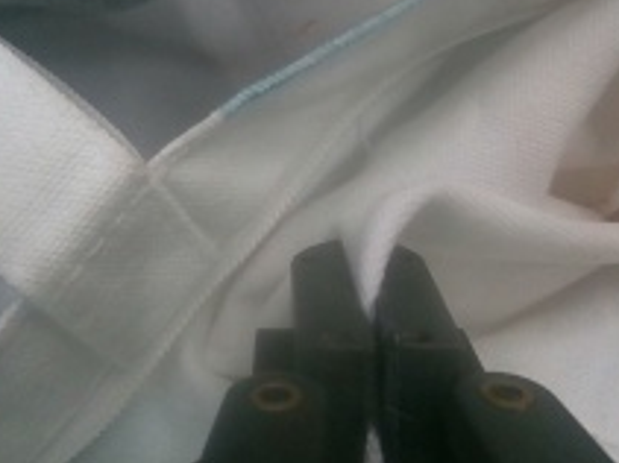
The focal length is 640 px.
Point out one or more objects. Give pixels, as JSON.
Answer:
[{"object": "fabric", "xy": [497, 227]}, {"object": "flat white handle strap", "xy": [27, 200]}]

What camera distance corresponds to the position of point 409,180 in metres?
0.114

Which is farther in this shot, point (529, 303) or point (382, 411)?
point (529, 303)

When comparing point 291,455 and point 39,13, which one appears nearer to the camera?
point 291,455

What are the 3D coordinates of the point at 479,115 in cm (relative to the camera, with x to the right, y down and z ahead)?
(3.0, -2.0, 11.3)

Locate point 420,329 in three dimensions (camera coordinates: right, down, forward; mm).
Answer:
(14, 13, 82)

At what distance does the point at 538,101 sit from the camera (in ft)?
0.370

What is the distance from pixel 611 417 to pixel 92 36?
0.185 meters

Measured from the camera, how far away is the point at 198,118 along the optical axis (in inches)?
7.35

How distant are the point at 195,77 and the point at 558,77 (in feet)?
0.379

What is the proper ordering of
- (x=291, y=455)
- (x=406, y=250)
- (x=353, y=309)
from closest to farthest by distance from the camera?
(x=291, y=455)
(x=353, y=309)
(x=406, y=250)

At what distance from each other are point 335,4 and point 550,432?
179 mm

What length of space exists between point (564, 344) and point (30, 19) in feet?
0.616

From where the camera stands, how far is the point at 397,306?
0.088 meters

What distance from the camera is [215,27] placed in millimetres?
206

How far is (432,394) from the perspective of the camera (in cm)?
7.8

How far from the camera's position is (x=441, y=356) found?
0.078m

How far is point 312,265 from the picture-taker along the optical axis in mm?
105
